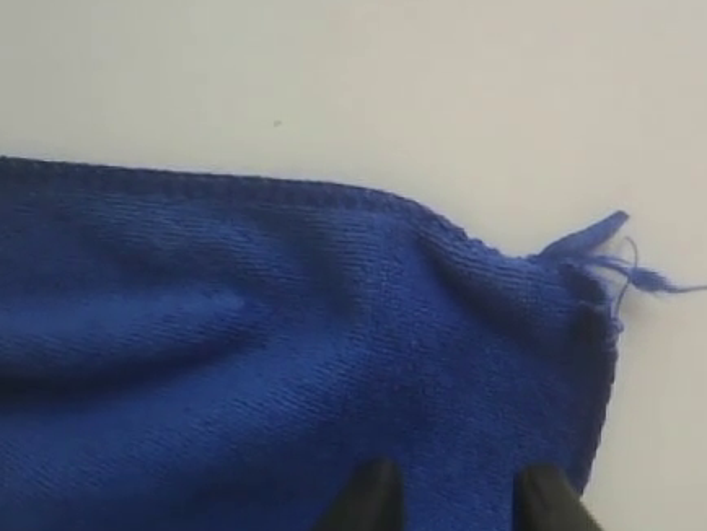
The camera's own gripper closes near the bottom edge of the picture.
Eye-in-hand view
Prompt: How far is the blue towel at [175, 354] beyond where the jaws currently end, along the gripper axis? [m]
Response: 0.069

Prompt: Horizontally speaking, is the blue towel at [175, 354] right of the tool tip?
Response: Nope

